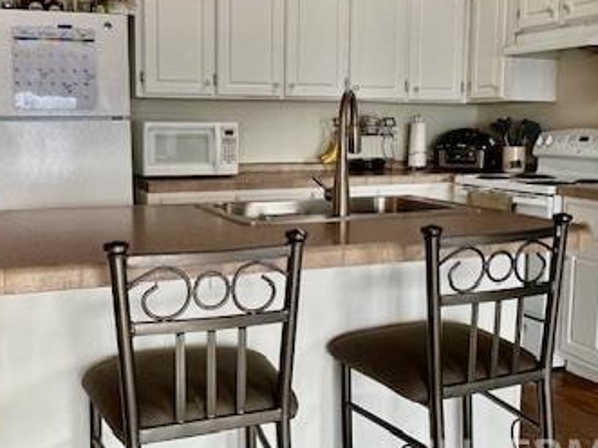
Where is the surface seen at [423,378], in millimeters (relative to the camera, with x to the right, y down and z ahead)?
(283, 352, 1741)

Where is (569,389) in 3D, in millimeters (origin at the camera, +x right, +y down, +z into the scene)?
(1183, 723, 3374)

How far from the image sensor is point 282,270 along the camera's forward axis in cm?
166

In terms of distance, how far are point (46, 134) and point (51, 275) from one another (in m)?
1.94

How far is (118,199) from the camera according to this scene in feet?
11.3

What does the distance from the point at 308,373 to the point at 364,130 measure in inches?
107

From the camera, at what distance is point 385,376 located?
5.89 feet

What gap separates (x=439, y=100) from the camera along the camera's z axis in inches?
175

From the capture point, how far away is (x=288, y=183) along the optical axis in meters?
3.83

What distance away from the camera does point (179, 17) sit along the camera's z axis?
12.4 feet

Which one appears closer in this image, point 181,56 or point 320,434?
point 320,434

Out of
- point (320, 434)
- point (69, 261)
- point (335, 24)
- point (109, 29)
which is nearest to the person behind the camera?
point (69, 261)

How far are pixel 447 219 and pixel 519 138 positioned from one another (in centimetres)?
243

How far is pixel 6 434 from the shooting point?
1.74 meters

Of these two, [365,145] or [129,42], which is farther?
[365,145]

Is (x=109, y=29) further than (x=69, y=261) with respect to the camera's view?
Yes

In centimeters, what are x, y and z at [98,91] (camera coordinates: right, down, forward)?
(-90, -60, 334)

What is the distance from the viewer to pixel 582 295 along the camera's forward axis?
3465 mm

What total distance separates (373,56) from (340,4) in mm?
344

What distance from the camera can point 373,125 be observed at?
457 centimetres

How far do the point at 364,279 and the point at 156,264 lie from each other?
2.73ft

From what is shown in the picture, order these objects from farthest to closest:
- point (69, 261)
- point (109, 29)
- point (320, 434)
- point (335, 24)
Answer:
point (335, 24)
point (109, 29)
point (320, 434)
point (69, 261)

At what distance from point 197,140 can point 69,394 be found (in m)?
2.14
